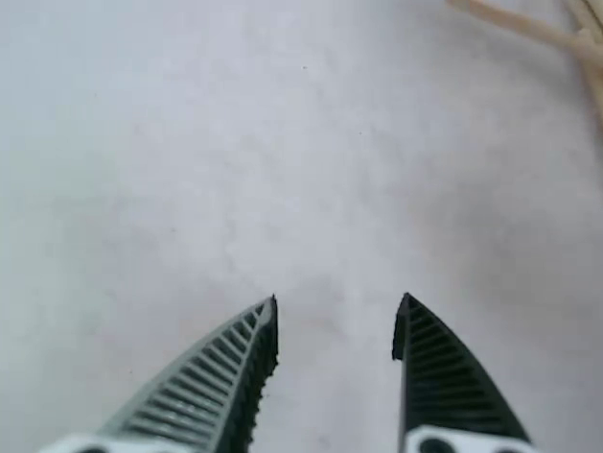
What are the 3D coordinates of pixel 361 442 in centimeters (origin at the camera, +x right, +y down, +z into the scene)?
(2.1, 7.6, 15.3)

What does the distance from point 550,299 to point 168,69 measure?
177mm

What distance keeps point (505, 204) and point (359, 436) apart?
9.7cm

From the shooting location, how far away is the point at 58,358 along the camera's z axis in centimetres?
18.6

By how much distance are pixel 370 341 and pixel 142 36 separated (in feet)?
0.55

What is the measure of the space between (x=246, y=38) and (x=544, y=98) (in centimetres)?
11.9

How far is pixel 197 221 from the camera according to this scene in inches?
7.08

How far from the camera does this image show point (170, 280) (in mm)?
179

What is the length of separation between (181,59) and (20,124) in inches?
3.41

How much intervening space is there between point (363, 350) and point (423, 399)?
66mm

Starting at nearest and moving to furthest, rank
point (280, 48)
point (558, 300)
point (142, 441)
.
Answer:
point (142, 441) < point (558, 300) < point (280, 48)

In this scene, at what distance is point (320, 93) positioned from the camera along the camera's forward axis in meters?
0.17

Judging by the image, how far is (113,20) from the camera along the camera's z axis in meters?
0.20

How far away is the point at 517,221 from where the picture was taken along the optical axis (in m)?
0.15

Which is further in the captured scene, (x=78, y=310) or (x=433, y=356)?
(x=78, y=310)

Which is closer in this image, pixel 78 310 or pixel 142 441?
pixel 142 441

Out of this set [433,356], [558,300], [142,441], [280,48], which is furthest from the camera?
[280,48]

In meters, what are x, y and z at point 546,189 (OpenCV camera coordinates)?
(0.085, -0.013, 0.151)

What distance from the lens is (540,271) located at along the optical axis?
148 mm

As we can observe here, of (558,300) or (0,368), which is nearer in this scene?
(558,300)

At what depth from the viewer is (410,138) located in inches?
6.46

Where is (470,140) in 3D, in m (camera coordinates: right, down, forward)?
(0.062, -0.031, 0.159)

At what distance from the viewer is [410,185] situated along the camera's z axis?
0.16m
